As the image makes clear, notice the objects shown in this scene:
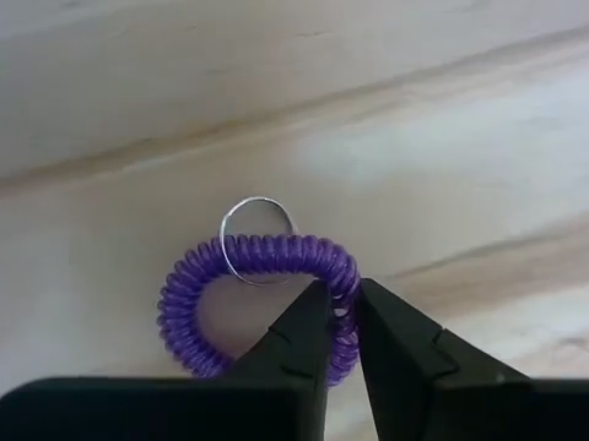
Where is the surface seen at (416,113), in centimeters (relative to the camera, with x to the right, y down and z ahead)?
(3.5, -3.1, 11.2)

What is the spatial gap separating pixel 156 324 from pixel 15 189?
1.98 inches

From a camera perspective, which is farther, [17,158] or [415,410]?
[17,158]

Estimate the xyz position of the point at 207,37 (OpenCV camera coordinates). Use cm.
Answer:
(-2.2, -4.6, 10.0)

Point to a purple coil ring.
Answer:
(249, 305)

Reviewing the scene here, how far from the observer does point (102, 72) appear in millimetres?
99

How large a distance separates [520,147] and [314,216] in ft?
0.221

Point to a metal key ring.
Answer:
(258, 240)

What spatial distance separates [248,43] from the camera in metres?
0.102

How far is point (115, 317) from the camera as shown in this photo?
4.45 inches

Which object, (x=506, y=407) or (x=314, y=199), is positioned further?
(x=314, y=199)

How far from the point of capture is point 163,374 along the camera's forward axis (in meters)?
0.118

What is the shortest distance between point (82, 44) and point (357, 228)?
8.5 cm

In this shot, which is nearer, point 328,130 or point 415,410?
point 415,410

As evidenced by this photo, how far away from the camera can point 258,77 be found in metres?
0.104

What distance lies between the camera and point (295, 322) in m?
0.077

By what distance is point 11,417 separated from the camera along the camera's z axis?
36 millimetres

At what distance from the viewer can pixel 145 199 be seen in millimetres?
107
